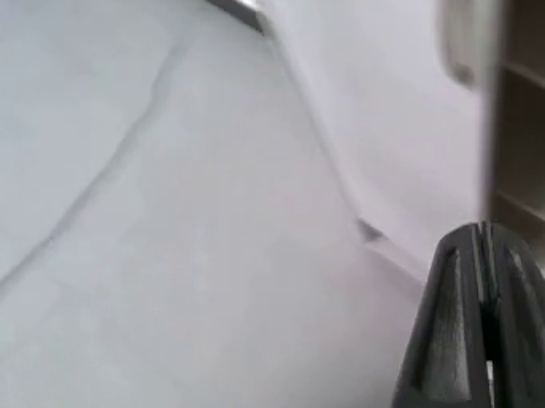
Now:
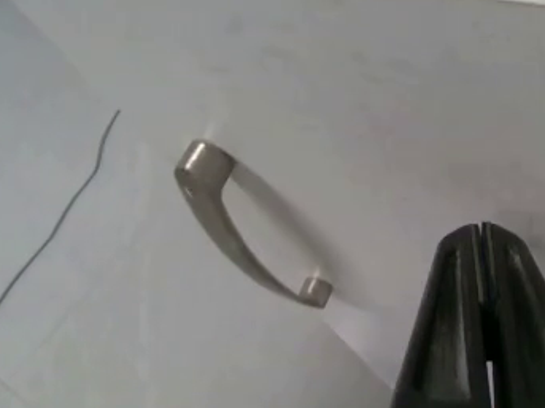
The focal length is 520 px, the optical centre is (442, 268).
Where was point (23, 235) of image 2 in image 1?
[86, 162]
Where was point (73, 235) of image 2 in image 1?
[134, 166]
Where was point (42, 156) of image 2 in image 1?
[102, 91]
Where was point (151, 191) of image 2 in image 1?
[207, 132]
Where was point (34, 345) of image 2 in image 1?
[98, 260]
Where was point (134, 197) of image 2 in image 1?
[191, 136]
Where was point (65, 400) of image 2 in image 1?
[128, 310]
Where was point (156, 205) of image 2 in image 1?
[212, 145]
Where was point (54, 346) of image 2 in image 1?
[117, 263]
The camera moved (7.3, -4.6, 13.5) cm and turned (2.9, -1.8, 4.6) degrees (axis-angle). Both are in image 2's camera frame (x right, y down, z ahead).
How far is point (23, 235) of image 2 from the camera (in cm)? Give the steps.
Match in image 1: (86, 162)
Lens distortion: small
Corrected for the turn = (86, 162) rotated by (-2.9, 1.8, -4.6) degrees = (106, 218)
Parallax in x = 106 - 23 = 83 px
Pixels from centre = 106 - 442 = -336 px
Depth = (focal length · move right - pixels from centre · move ahead) / parallax = (520 · 7.3 - (-336) · 13.5) / 83 = (3796 - (-4536)) / 83 = 8332 / 83 = 100.4 cm
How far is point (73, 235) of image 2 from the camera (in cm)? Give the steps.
Match in image 1: (134, 166)
Lens distortion: small
Corrected for the turn = (134, 166) rotated by (-2.9, 1.8, -4.6) degrees = (152, 218)
Parallax in x = 152 - 73 = 79 px
Pixels from centre = 152 - 442 = -290 px
Depth = (focal length · move right - pixels from centre · move ahead) / parallax = (520 · 7.3 - (-290) · 13.5) / 79 = (3796 - (-3915)) / 79 = 7711 / 79 = 97.6 cm
